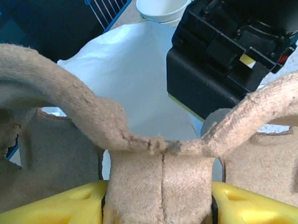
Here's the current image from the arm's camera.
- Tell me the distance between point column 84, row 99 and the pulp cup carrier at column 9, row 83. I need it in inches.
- 1.0in
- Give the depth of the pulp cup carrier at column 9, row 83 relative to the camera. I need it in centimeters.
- 7.3cm
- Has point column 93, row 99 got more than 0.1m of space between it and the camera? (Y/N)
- N
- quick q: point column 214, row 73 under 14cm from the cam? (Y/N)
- N
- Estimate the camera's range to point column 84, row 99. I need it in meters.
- 0.063m
